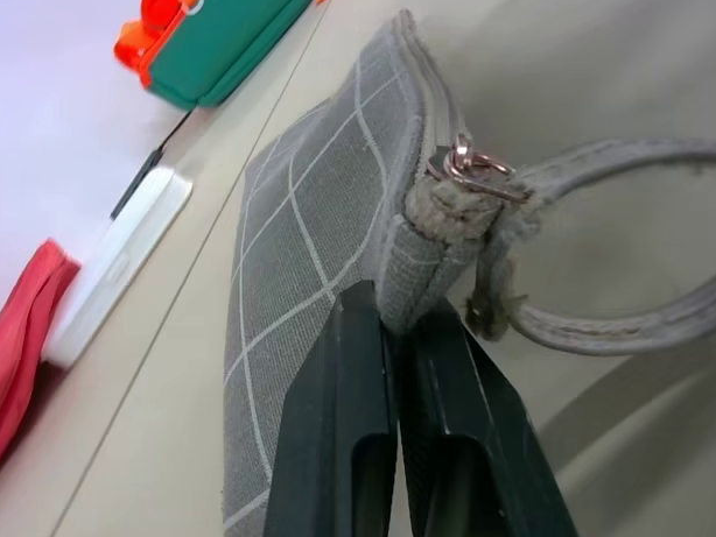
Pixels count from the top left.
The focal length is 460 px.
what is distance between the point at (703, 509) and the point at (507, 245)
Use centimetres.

Around 5.1 cm.

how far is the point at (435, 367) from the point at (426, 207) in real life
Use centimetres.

Around 2.2 cm.

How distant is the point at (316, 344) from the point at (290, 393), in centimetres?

Around 0.8 cm.

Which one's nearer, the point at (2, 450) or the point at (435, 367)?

The point at (435, 367).

